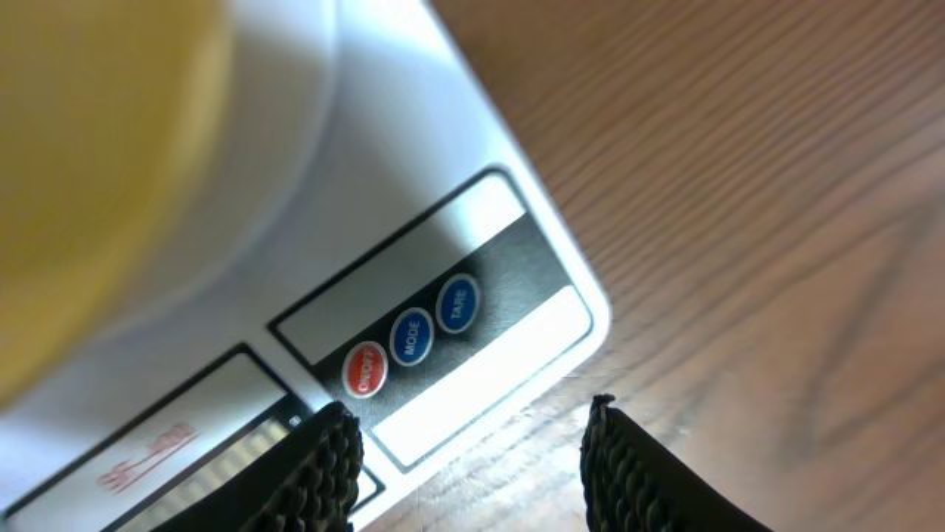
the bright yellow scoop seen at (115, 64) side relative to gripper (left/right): left
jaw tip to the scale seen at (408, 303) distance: 3.7 cm
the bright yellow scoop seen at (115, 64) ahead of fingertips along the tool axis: 2.4 cm
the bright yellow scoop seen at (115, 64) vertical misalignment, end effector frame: 6.7 cm up
